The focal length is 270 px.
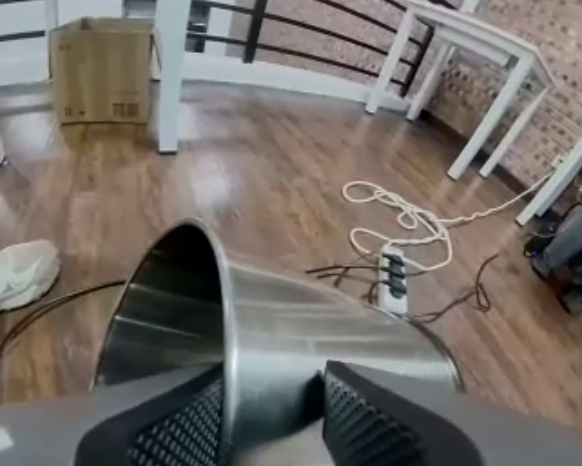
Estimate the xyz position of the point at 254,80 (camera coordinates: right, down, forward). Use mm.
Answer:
(-206, -877, 1447)

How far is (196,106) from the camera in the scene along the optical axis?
103.1 centimetres

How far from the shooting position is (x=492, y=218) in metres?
1.11

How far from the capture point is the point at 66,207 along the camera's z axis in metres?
0.50

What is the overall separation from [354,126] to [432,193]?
0.58 m

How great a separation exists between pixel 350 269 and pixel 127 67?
0.84m

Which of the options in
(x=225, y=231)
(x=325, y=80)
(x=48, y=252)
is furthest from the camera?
(x=325, y=80)

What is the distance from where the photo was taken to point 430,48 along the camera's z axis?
184.6cm

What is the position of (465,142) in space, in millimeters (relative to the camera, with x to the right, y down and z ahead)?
(1320, -691, 1822)

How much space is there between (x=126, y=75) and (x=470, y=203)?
4.719ft

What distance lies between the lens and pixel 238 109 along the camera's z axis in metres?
1.11

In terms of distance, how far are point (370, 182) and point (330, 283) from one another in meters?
0.53

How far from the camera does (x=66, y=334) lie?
0.34 m

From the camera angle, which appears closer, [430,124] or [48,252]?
[48,252]

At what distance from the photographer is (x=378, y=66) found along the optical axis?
7.965 ft

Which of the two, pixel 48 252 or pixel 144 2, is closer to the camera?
pixel 48 252

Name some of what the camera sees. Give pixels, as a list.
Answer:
- wastebasket [305,327]

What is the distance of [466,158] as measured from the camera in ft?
3.97
